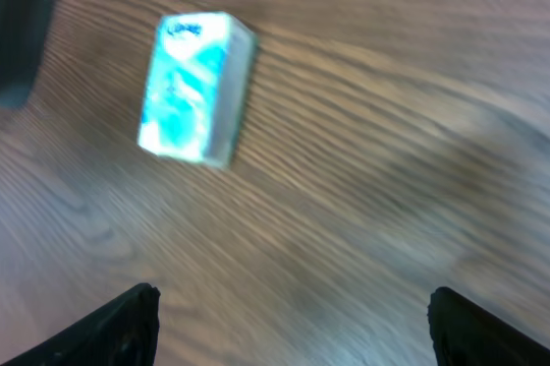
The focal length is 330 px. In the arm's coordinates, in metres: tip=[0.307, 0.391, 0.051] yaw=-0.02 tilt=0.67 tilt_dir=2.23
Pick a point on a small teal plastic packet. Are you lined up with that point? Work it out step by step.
Small teal plastic packet: at (206, 45)
Spot straight below the gripper: (360, 269)
Error right in the picture ≈ -0.068 m
Error up in the picture ≈ 0.106 m
Picture right, in the arm's axes = (cos(yaw), sin(yaw)) = (cos(-0.02), sin(-0.02)) = (1.000, -0.020)
Picture up, in the arm's axes = (-sin(yaw), cos(yaw)) = (0.020, 1.000)
Move = error right * picture right + error up * picture up = -0.068 * (1.000, -0.020) + 0.106 * (0.020, 1.000) = (-0.066, 0.107) m
Target = tip + move = (0.307, 0.391) + (-0.066, 0.107) = (0.241, 0.498) m
Length of the move = sqrt((-0.066)^2 + 0.107^2) = 0.126 m
Lined up (within 0.02 m)? 0.126 >= 0.02, so no
